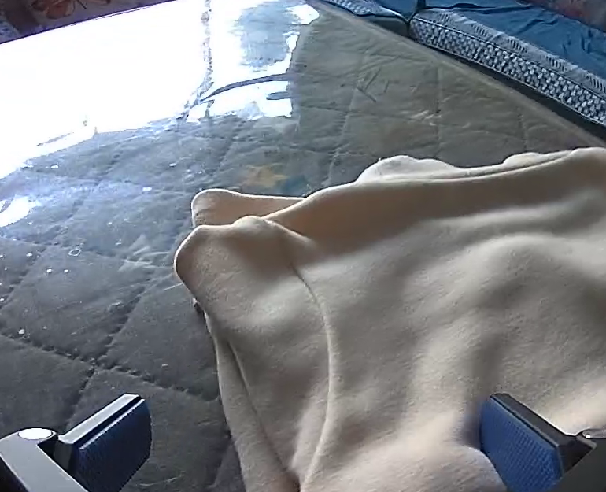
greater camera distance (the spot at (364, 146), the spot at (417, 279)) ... The spot at (364, 146).
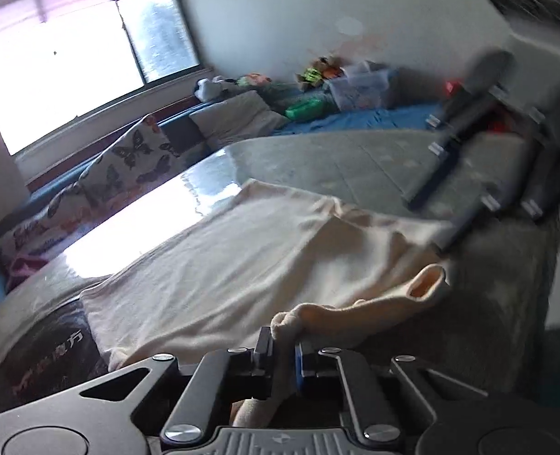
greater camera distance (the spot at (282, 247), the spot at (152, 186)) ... The spot at (152, 186).
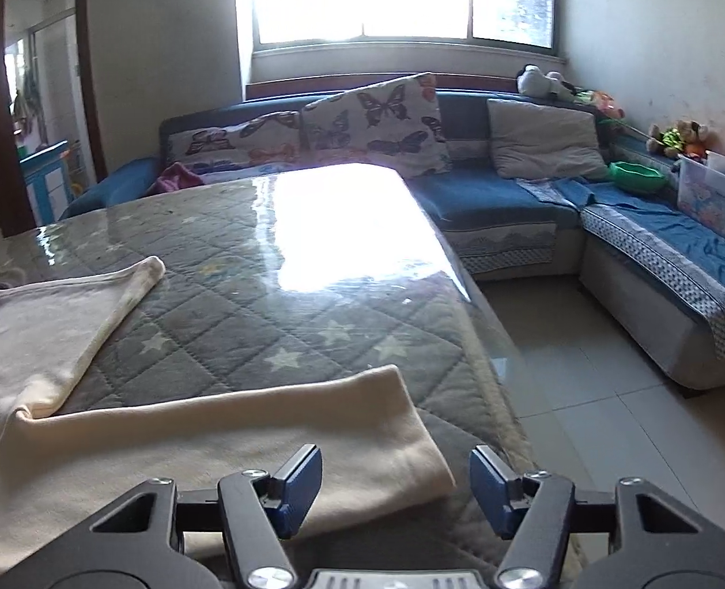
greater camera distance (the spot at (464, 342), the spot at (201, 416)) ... The spot at (464, 342).
